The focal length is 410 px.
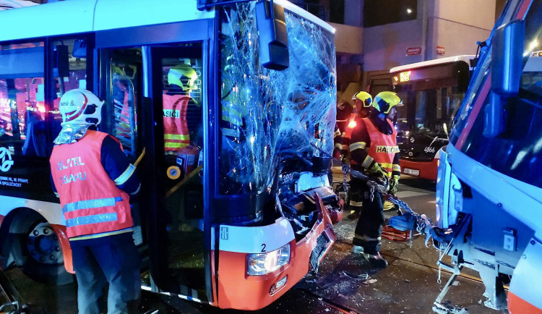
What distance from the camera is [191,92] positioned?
337 cm

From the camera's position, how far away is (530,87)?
2.30m

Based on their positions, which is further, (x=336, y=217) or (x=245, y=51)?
(x=336, y=217)

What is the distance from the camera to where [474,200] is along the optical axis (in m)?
2.66

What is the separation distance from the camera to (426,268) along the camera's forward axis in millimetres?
4922

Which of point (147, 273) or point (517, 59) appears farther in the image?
point (147, 273)

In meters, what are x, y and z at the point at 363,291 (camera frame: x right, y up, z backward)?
(0.96, -1.41, -4.29)

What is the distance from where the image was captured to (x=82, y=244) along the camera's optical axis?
2.96 m

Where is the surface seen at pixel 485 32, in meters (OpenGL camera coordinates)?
(9.43, 5.43, -17.95)

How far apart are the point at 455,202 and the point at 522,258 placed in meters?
0.68

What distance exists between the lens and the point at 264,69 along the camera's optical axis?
10.5 feet

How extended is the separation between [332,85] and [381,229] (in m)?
1.85

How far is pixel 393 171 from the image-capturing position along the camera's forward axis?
17.2ft

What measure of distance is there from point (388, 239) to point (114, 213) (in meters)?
4.23

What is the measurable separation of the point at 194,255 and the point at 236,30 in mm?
1900

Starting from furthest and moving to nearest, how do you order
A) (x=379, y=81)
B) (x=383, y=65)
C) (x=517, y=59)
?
(x=383, y=65)
(x=379, y=81)
(x=517, y=59)

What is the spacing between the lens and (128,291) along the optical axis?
3.05 meters

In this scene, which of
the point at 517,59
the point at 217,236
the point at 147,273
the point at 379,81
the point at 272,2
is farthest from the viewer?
the point at 379,81

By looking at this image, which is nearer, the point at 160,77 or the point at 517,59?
the point at 517,59

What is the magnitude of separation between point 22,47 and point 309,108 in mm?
3047

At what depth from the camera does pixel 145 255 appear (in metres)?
3.74

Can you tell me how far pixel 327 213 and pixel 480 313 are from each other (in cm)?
169

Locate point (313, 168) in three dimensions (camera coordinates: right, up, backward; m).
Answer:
(0.50, -0.13, -4.77)
